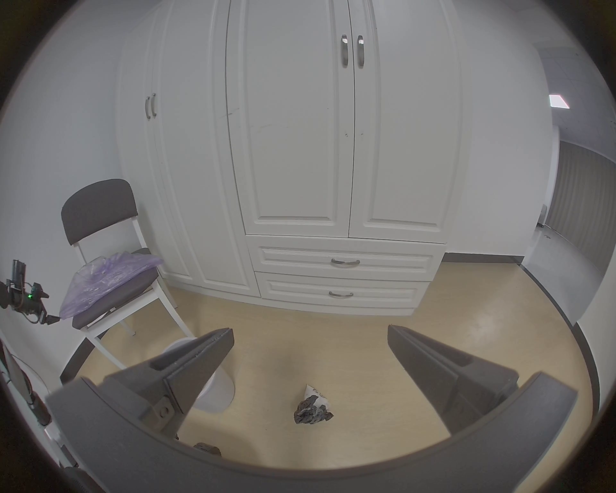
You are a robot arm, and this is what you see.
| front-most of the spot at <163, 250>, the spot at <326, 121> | the spot at <326, 121> |
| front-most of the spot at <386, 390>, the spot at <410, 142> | the spot at <410, 142> |
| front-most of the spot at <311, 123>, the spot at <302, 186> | the spot at <311, 123> |
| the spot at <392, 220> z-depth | 52.5cm |
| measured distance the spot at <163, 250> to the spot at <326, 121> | 105.3cm |
